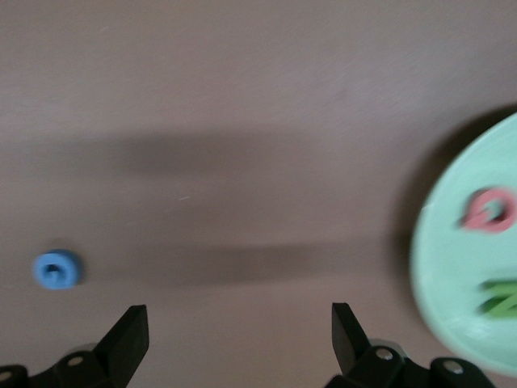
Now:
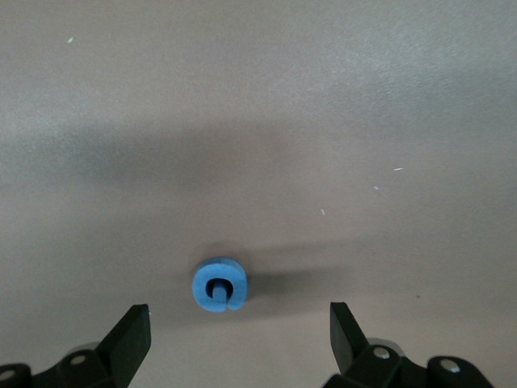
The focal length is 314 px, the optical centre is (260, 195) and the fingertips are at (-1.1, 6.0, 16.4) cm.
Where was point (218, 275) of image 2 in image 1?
[53, 262]
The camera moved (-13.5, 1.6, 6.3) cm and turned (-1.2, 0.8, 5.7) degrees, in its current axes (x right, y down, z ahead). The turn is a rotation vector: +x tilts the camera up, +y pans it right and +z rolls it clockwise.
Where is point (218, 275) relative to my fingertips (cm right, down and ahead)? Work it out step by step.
Match in image 1: (53, 262)
Lens distortion: small
With the camera's turn undone = (53, 262) rotated by (1.2, -0.8, -5.7) degrees = (55, 276)
Shift in x = 55 - 218 = -163 px
Pixels from centre = 55 - 260 = -205 px
Depth = (focal length · move right - pixels from centre · move ahead) / shift = (314 · (-13.5) - (-205) · 6.3) / (-163) = (-4239 - (-1291.5)) / (-163) = -2947.5 / (-163) = 18.1 cm
Right of the camera = (x - centre x) · depth / focal length = (218 - 260) · 18.1 / 314 = -2.4 cm
Down from the camera = (y - centre y) · depth / focal length = (275 - 195) · 18.1 / 314 = 4.6 cm
From the fingertips = (right, down, depth) - fingertips = (-2.4, 4.6, 18.1) - (-1.1, 6.0, 16.4) = (-1.3, -1.4, 1.7) cm
If I closed now, would that point be between the fingertips? no
